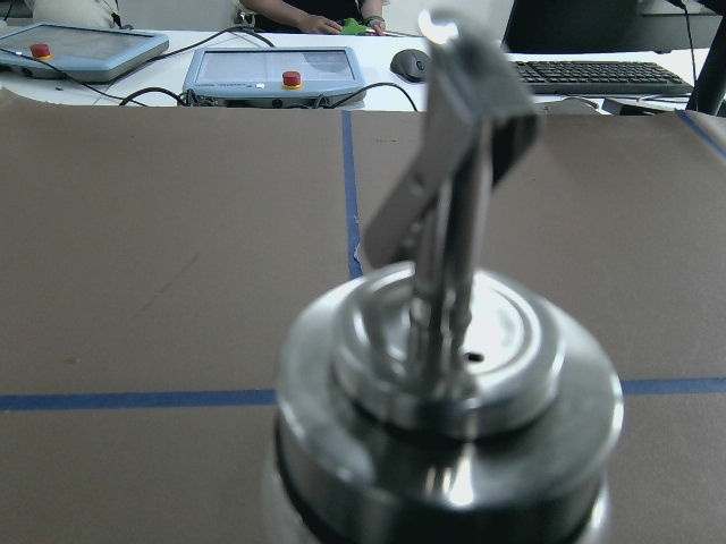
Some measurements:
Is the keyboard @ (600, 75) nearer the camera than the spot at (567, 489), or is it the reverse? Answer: The spot at (567, 489).
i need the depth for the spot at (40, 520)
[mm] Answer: 229 mm.
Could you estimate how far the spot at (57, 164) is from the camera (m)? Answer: 0.473 m.
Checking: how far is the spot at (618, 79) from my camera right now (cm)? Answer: 99.6 cm.
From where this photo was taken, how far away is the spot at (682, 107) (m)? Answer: 0.936 m.
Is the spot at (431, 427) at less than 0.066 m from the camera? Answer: No.
